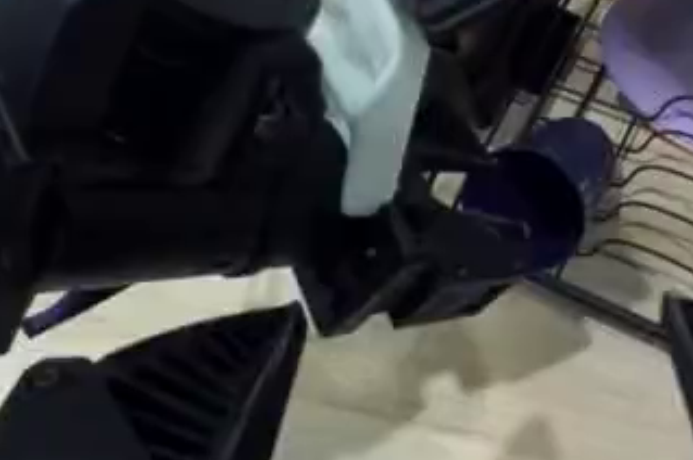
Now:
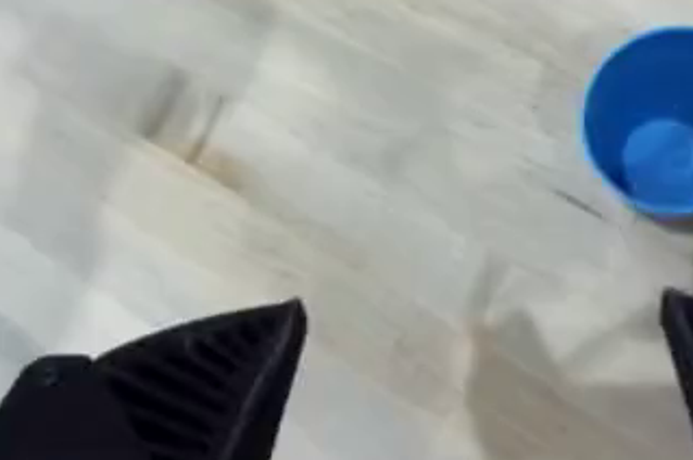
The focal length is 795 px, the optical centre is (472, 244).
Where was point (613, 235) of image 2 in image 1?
hidden
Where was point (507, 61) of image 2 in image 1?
hidden
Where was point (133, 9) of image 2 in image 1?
out of view
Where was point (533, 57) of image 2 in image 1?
hidden
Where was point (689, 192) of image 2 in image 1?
hidden
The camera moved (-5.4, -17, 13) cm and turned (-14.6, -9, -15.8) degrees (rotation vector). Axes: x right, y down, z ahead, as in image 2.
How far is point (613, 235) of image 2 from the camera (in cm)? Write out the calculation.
In image 1: hidden, so can't triangulate
Depth by eye ~ 41.7 cm
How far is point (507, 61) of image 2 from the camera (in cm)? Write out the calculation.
In image 1: hidden, so can't triangulate
Depth by eye ~ 43.9 cm
